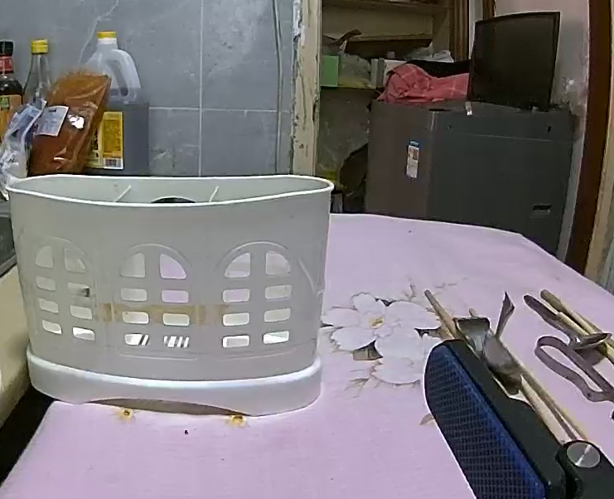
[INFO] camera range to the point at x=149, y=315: 10.3 inches
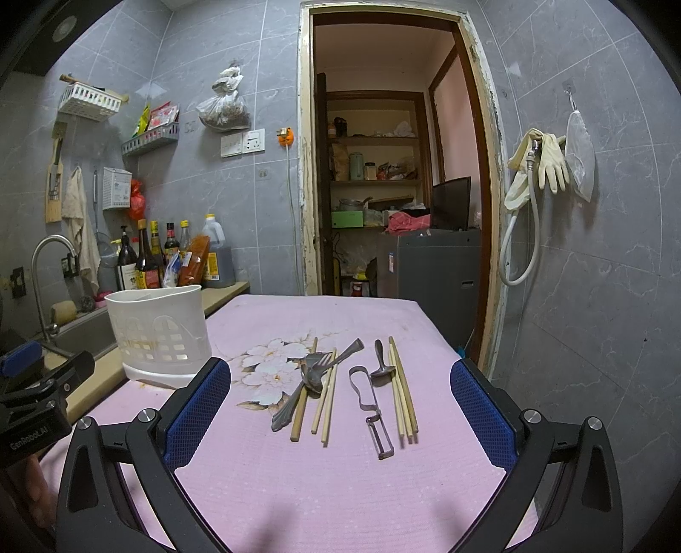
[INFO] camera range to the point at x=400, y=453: 7.6 inches
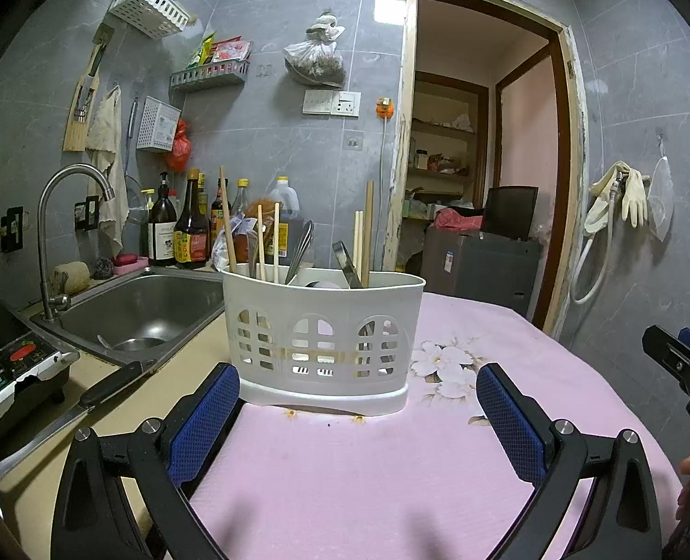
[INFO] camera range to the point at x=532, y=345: 16.0 inches
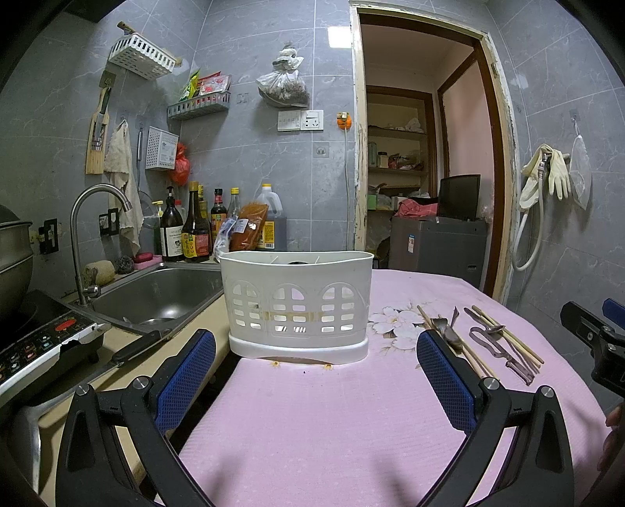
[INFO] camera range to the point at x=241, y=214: 32.0 inches
